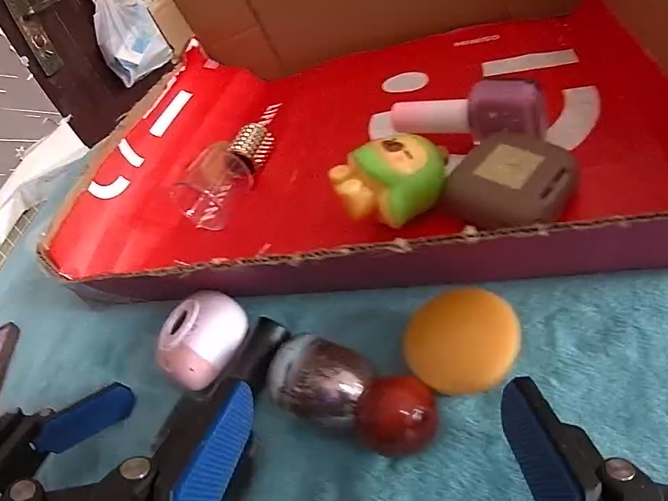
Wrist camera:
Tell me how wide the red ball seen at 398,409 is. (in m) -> 0.025 m
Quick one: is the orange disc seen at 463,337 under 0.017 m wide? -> no
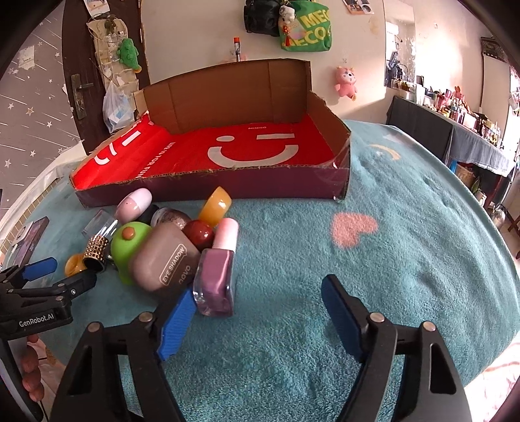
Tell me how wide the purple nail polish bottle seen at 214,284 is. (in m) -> 0.020 m
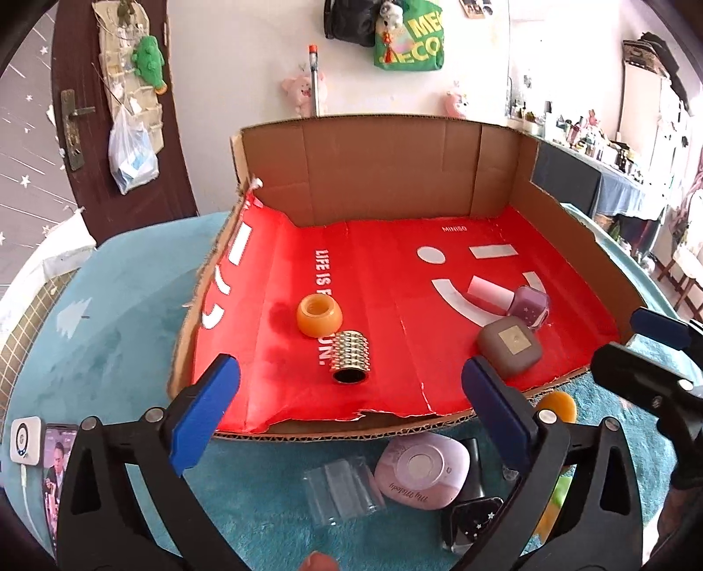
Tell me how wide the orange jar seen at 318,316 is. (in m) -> 0.035 m
